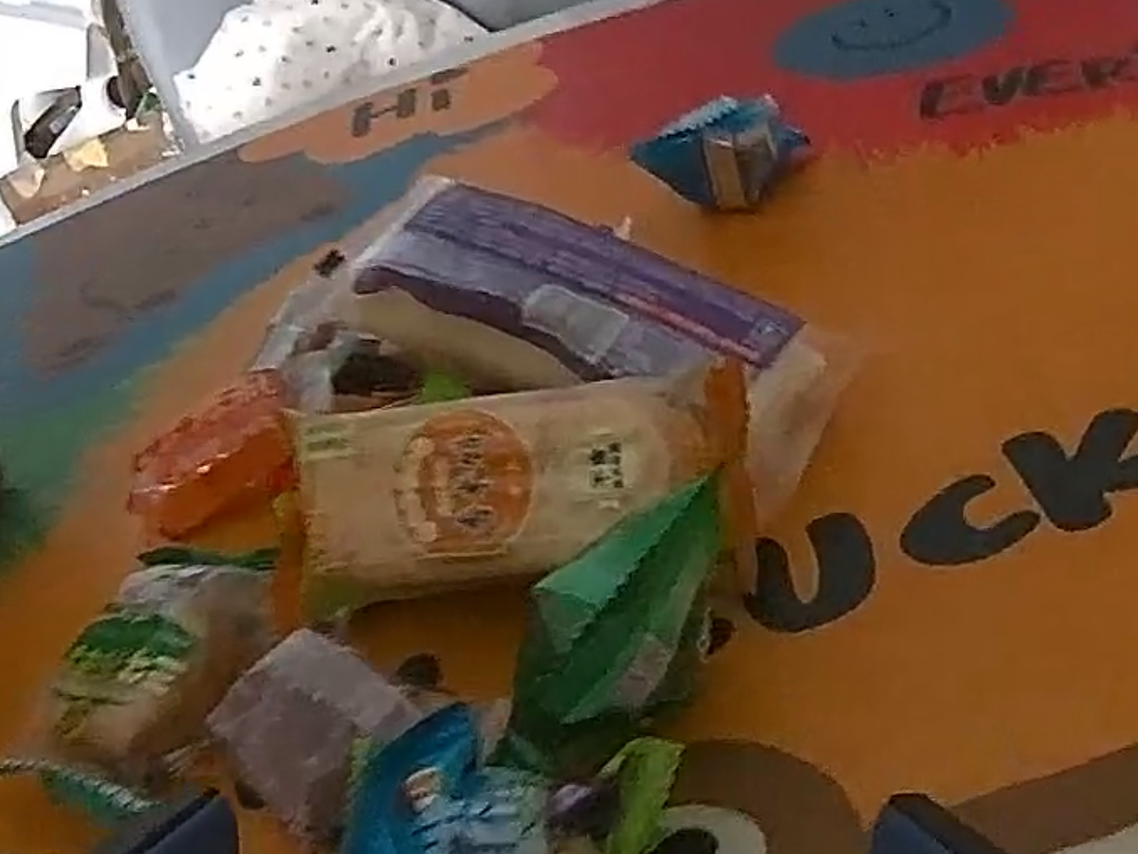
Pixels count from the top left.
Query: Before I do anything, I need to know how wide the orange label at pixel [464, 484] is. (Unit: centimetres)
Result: About 3.0 cm
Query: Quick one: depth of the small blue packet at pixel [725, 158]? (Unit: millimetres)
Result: About 360 mm
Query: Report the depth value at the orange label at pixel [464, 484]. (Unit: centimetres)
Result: About 26.0 cm
